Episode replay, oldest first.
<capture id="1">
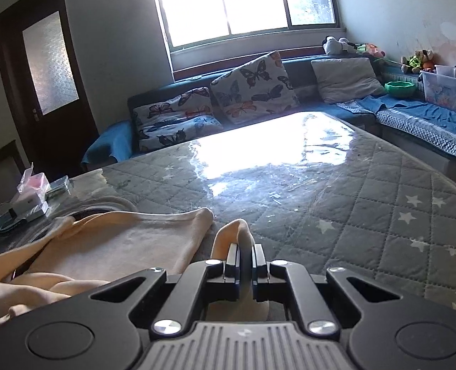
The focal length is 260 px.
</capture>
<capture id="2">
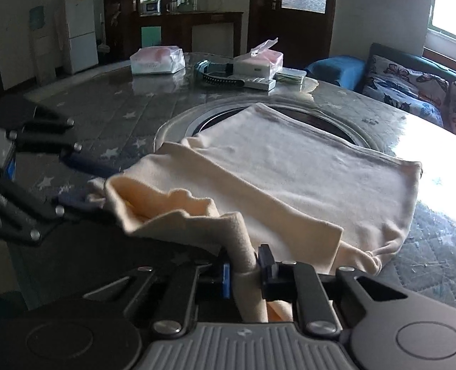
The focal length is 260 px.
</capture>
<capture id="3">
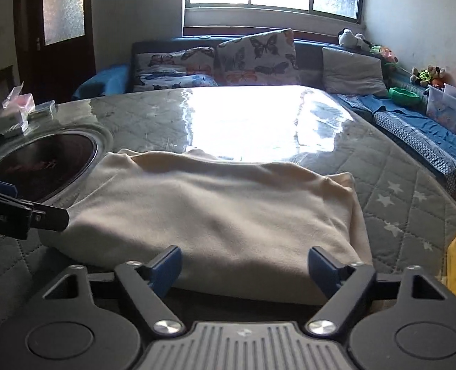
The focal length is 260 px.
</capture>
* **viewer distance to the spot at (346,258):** 0.15 m
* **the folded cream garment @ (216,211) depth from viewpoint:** 0.21 m
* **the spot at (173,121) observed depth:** 0.44 m
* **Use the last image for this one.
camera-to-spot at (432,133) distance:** 1.25 m
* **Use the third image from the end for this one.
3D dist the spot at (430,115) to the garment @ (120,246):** 1.79 m
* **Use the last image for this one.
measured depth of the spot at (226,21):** 2.31 m
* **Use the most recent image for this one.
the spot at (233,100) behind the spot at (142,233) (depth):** 0.34 m
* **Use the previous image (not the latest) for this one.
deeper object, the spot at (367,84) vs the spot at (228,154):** The spot at (367,84)
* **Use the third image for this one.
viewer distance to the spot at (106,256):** 0.18 m
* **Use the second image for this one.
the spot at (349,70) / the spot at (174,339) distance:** 1.65 m
